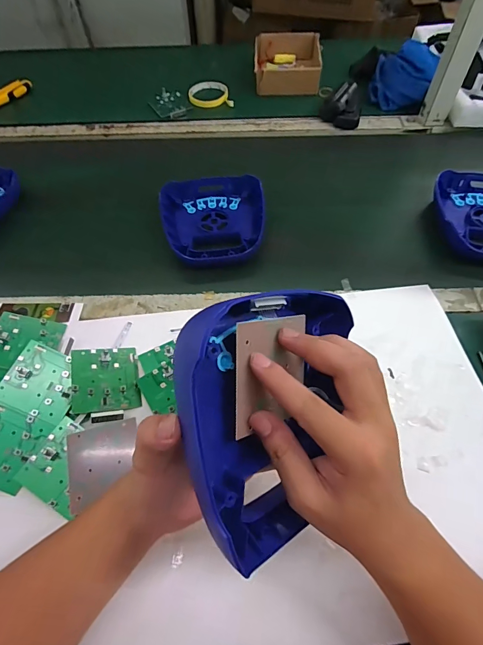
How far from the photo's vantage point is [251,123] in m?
0.74

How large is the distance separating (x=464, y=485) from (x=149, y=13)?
205.9 cm

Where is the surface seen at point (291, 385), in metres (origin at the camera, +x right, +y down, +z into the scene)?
(0.032, 0.040, 0.232)

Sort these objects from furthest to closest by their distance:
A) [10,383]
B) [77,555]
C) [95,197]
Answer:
[95,197] → [10,383] → [77,555]

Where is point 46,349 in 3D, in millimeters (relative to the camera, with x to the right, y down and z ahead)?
(-233, 32, 433)

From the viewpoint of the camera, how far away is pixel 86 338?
47.9 centimetres

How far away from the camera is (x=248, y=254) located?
528mm

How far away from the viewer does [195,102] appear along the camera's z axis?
2.562 feet

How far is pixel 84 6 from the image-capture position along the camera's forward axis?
5.051ft

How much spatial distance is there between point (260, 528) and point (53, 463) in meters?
0.25

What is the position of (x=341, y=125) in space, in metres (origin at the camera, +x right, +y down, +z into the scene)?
(0.198, -0.388, 0.716)

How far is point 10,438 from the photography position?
39.3 centimetres

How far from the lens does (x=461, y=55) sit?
617 mm

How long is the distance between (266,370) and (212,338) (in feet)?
0.14

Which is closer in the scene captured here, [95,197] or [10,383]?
[10,383]

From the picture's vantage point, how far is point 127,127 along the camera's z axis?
2.434ft

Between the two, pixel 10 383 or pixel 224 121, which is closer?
pixel 10 383

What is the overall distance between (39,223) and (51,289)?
0.12m

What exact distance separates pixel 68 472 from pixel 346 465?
297mm

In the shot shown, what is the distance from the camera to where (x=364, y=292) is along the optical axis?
50.6 cm

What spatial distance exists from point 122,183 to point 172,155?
0.378ft

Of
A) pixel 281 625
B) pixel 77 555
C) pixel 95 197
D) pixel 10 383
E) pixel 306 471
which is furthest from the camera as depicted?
pixel 95 197

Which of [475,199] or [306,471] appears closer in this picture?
[306,471]
